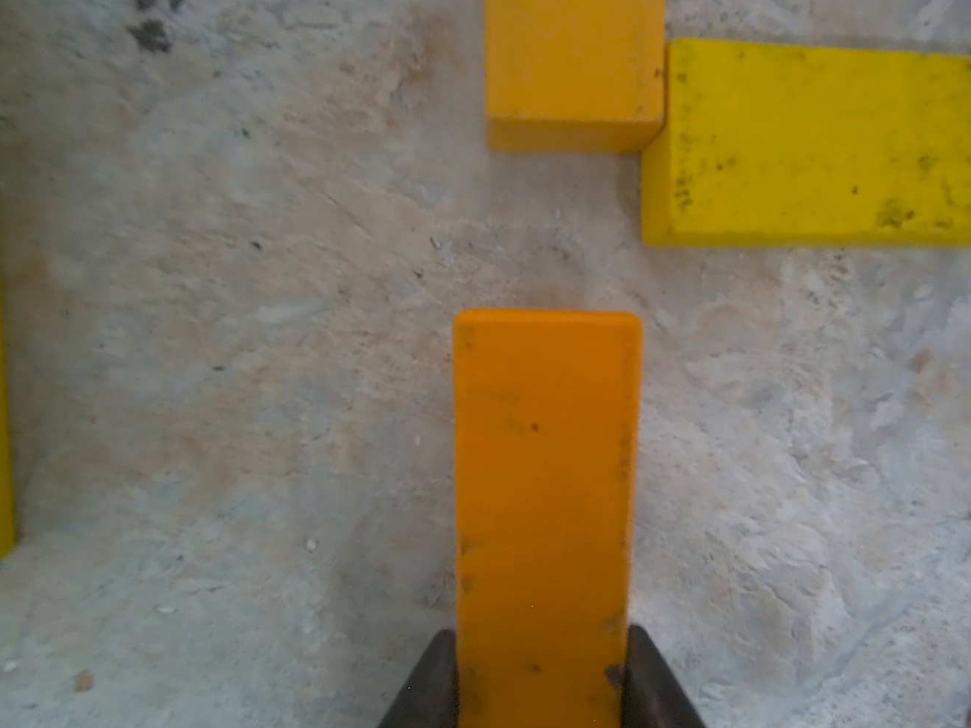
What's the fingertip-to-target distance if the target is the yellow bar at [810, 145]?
96 millimetres

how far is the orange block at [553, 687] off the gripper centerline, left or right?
right 2 millimetres

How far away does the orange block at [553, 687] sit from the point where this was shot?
80 millimetres

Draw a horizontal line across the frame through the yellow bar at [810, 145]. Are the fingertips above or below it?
below

